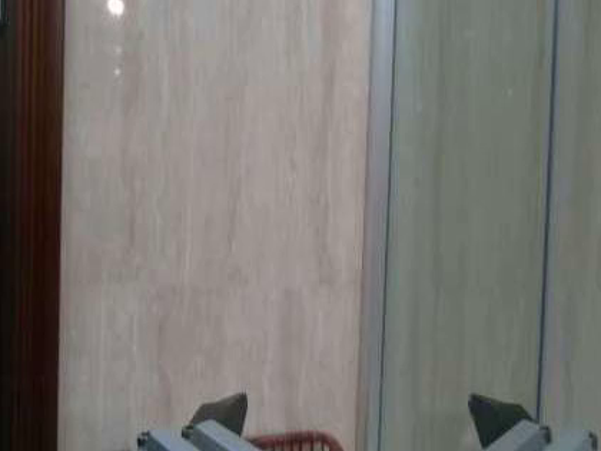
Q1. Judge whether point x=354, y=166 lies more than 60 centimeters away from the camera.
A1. yes

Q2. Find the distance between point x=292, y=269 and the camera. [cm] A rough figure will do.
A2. About 78 centimeters from the camera.

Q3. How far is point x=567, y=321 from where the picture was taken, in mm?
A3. Maybe 479 millimeters.

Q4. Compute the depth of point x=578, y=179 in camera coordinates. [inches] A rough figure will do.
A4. It's roughly 19 inches from the lens.

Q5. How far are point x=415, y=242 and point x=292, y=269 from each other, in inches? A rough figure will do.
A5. Somewhere around 8 inches.

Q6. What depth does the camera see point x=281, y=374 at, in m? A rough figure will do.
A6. That's 0.77 meters.

